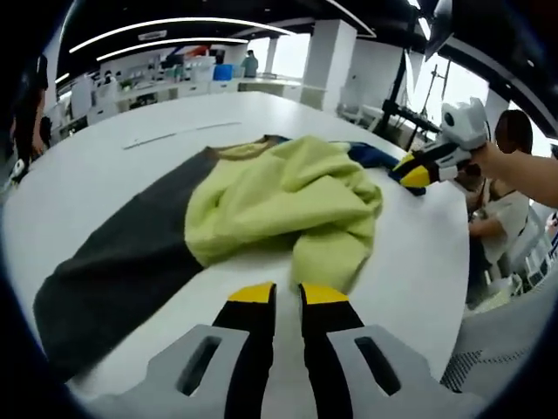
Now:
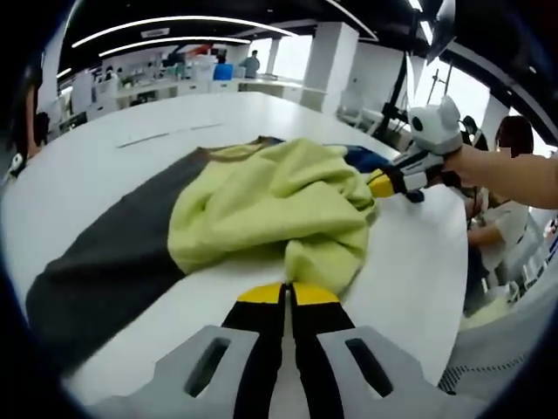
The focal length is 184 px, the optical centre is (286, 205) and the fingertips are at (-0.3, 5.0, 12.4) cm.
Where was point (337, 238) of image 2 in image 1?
[346, 228]
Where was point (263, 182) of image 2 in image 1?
[274, 177]
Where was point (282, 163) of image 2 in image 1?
[291, 160]
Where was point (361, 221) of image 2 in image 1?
[368, 211]
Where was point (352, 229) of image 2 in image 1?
[360, 218]
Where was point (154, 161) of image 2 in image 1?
[162, 162]
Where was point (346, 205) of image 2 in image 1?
[353, 197]
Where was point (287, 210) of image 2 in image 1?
[298, 203]
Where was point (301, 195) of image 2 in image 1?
[309, 188]
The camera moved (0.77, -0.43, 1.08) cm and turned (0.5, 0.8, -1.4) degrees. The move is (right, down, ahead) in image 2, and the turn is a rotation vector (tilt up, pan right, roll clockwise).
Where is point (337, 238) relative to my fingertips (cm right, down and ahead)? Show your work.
Same point in image 1: (346, 228)
Lens distortion: small
Without the rotation = (346, 228) rotated by (-0.5, -0.8, 1.4) degrees = (343, 231)
Parallax in y = 231 - 238 = -7 px, too small to triangulate
Depth by eye ~ 14.7 cm
Right of the camera ~ 4.3 cm
Down from the camera ~ 2.8 cm
From the fingertips = (right, down, depth) - fingertips = (4.3, 2.8, 14.7) - (-0.3, 5.0, 12.4) = (4.6, -2.2, 2.3) cm
Between the fingers? no
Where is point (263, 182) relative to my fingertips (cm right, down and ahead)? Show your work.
Same point in image 1: (274, 177)
Lens distortion: small
Without the rotation = (274, 177) rotated by (-0.5, -0.8, 1.4) degrees = (272, 178)
Parallax in x = 272 - 263 = 9 px, too small to triangulate
Depth by eye ~ 18.0 cm
Right of the camera = (x - centre x) * depth / focal length = (263 - 286) * 18.0 / 184 = -2.2 cm
Down from the camera = (y - centre y) * depth / focal length = (182 - 205) * 18.0 / 184 = -2.2 cm
From the fingertips = (right, down, depth) - fingertips = (-2.2, -2.2, 18.0) - (-0.3, 5.0, 12.4) = (-1.9, -7.2, 5.6) cm
Between the fingers? no
